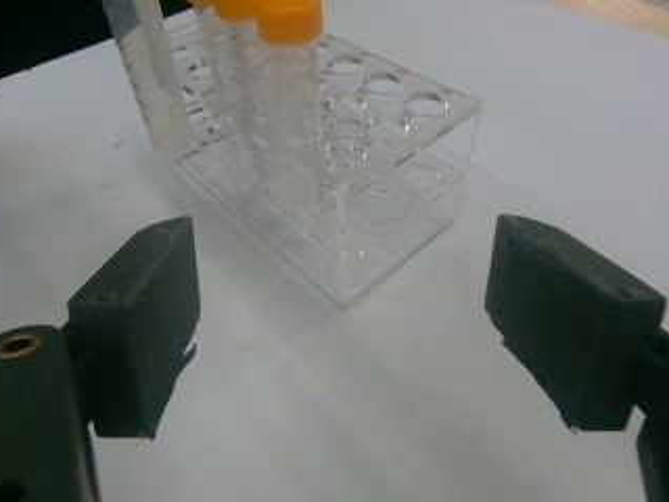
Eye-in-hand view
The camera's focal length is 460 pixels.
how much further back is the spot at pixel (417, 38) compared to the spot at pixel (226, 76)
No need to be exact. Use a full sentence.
Depth-wise, the spot at pixel (417, 38) exceeds the spot at pixel (226, 76) by 7 inches.

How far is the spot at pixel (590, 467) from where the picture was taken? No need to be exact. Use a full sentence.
The range from the camera to the spot at pixel (590, 467) is 6 inches.

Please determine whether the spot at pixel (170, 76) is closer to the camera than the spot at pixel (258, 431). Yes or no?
Yes

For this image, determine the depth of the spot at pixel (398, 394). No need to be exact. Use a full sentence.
From the viewpoint of this photo, the spot at pixel (398, 394) is 7 inches away.

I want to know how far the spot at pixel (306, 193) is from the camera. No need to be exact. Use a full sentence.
The spot at pixel (306, 193) appears at a camera distance of 7 inches.

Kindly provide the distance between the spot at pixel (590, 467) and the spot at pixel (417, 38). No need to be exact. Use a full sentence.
From the spot at pixel (590, 467) to the spot at pixel (417, 38) it is 13 inches.

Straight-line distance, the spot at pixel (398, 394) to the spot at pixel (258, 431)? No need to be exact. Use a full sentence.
The segment joining the spot at pixel (398, 394) and the spot at pixel (258, 431) has a length of 2 inches.

